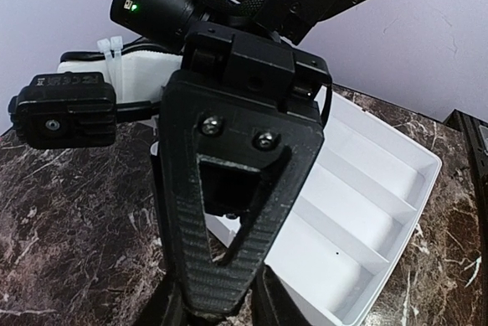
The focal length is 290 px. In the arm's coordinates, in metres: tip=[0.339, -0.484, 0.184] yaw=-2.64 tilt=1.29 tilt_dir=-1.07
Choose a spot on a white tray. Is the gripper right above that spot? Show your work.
White tray: at (343, 237)
Where the gripper would land: (220, 278)
Gap right in the image ~ 0.126 m
Gap up in the image ~ 0.085 m
Image right, in the arm's axes = (cos(yaw), sin(yaw)) = (cos(-2.64), sin(-2.64)) = (-0.877, -0.481)
Image up, in the arm's axes = (-sin(yaw), cos(yaw)) = (0.481, -0.877)
Move = gap right * image right + gap up * image up = 0.126 * (-0.877, -0.481) + 0.085 * (0.481, -0.877) = (-0.070, -0.135) m
Target = tip + move = (0.339, -0.484) + (-0.070, -0.135) = (0.269, -0.619) m
Length of the move = sqrt((-0.070)**2 + (-0.135)**2) = 0.152 m
Lined up (within 0.02 m)? 0.152 >= 0.02, so no
